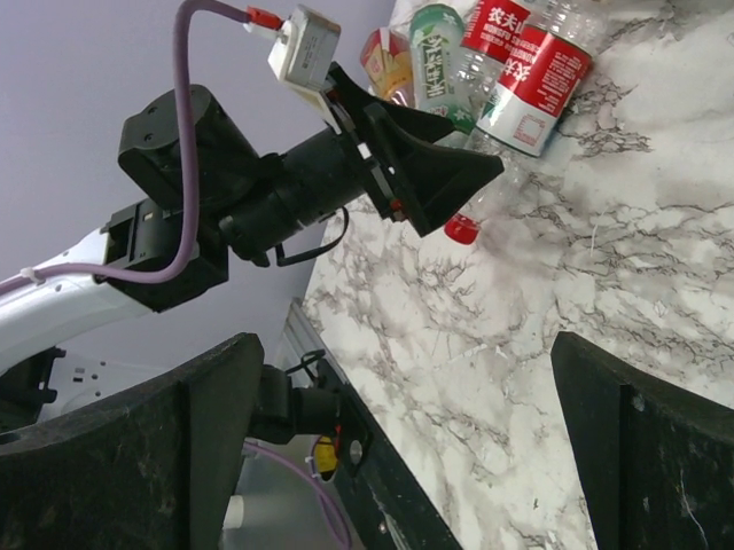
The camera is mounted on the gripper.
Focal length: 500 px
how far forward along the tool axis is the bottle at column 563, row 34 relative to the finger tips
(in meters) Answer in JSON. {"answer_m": 0.332}
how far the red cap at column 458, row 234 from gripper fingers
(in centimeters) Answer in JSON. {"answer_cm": 32.7}
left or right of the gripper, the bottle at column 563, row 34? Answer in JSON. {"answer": "right"}
